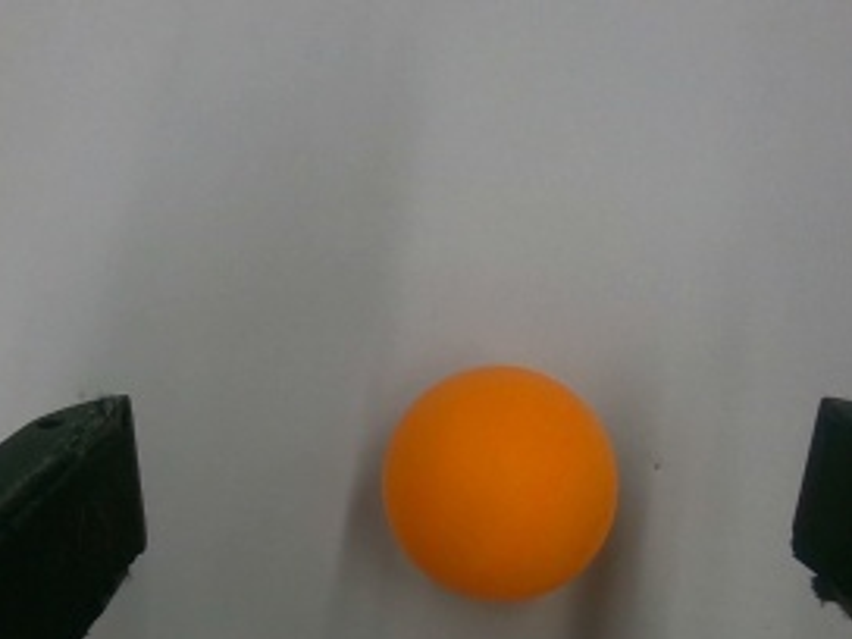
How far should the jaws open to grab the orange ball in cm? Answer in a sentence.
The span of the orange ball from edge to edge is 3.9 cm.

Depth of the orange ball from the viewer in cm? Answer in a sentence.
The z-distance from the camera to the orange ball is 10.6 cm.

